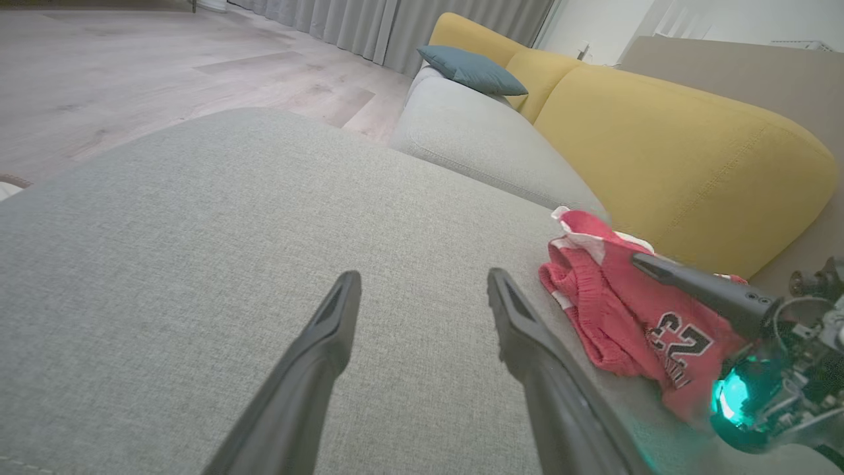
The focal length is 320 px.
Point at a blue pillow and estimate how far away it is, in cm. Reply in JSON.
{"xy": [464, 66], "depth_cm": 159.7}
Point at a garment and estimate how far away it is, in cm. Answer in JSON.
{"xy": [655, 337], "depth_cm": 23.9}
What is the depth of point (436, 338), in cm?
22.2
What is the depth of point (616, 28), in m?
1.760
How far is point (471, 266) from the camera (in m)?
0.291
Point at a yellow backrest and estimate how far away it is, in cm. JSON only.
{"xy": [710, 175], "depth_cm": 62.8}
